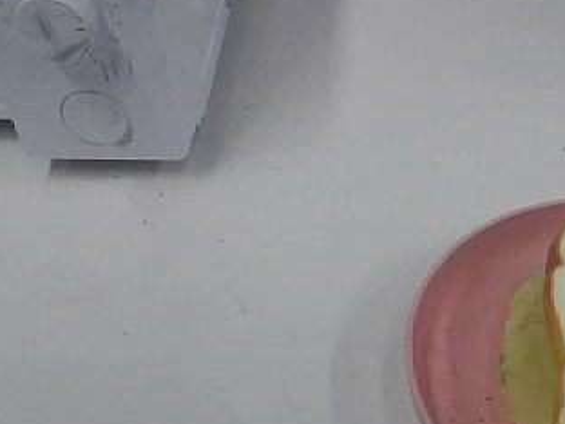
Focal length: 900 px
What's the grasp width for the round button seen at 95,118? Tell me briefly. 3.5 centimeters wide.
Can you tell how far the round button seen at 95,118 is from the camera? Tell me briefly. About 49.7 centimeters from the camera.
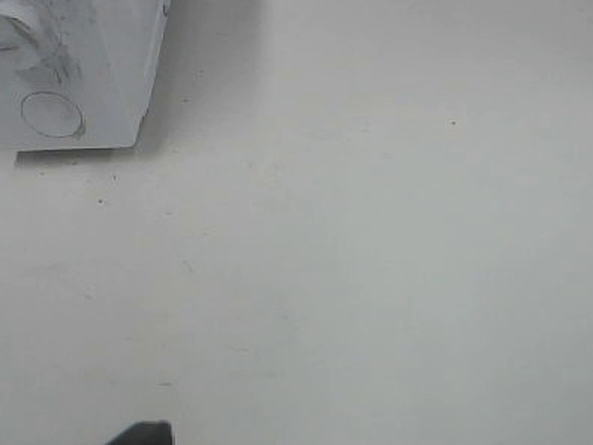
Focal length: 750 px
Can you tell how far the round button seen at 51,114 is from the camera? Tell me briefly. About 48.1 centimeters from the camera.
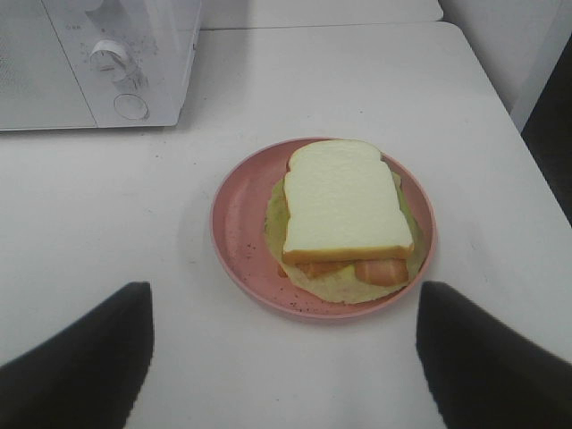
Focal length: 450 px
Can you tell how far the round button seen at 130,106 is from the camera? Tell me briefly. About 50.0 centimeters from the camera.
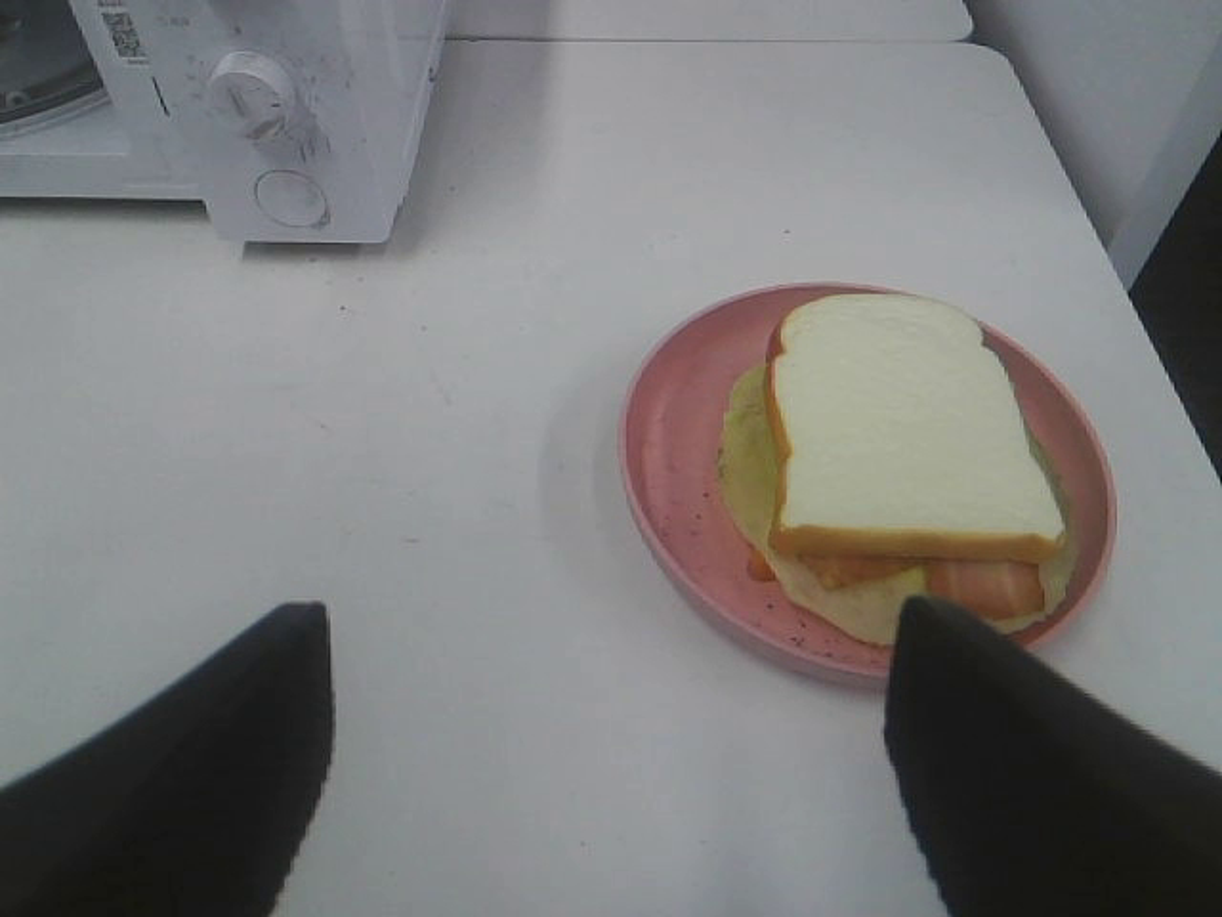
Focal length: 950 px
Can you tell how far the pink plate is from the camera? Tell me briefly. About 45.5 centimeters from the camera.
